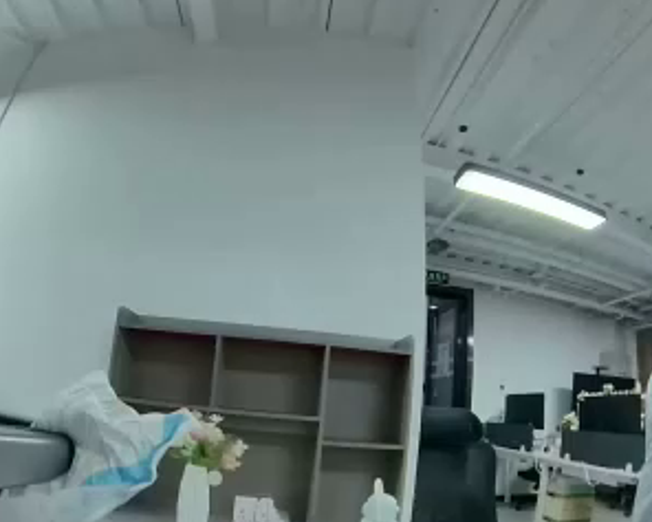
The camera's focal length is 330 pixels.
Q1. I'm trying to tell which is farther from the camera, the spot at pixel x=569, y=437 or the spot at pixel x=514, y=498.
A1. spot at pixel x=514, y=498

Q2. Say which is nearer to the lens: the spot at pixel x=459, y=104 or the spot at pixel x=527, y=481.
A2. spot at pixel x=459, y=104

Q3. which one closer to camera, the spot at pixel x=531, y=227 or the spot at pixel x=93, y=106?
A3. spot at pixel x=93, y=106

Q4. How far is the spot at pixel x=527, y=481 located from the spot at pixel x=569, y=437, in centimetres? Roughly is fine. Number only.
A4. 181

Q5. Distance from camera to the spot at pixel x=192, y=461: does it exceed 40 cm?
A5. yes

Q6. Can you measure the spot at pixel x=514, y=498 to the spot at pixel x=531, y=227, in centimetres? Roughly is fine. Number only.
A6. 335

